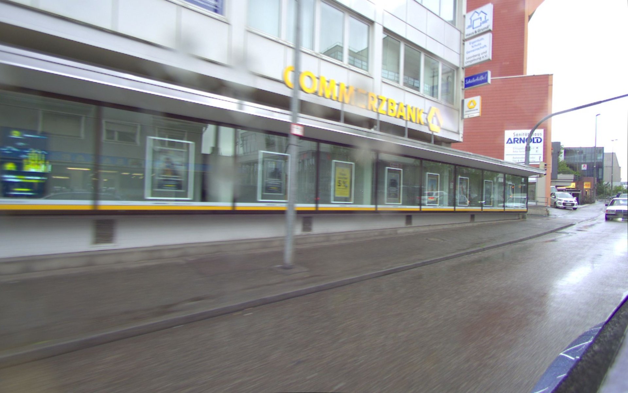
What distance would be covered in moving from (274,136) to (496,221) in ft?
41.5

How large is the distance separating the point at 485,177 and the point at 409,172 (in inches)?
253

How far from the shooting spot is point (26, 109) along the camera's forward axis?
625 cm

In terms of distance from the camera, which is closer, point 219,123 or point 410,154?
point 219,123

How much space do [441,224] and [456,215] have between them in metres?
1.86

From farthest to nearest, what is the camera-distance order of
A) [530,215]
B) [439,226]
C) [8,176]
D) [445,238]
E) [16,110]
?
[530,215], [439,226], [445,238], [16,110], [8,176]

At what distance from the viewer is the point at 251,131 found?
321 inches

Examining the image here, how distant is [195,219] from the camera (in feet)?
24.4

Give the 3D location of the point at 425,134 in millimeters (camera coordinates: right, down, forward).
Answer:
(4665, -2264, 13127)

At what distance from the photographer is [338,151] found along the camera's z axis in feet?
36.8

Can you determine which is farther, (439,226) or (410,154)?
(439,226)

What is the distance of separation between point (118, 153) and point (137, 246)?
2084mm

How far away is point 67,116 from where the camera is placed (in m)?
6.63

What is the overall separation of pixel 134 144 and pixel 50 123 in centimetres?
151

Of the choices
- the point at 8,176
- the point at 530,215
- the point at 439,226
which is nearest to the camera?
the point at 8,176

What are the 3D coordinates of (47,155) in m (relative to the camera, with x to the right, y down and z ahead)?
(-5.22, -0.71, 6.45)

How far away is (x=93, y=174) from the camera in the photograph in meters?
6.89

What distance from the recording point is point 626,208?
64.0 ft

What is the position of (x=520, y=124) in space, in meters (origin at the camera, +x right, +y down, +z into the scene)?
(18.94, -5.85, 29.13)

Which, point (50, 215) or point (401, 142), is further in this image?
point (401, 142)

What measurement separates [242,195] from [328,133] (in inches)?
113

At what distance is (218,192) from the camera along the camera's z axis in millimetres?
7862

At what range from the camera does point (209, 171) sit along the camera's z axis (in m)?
8.37
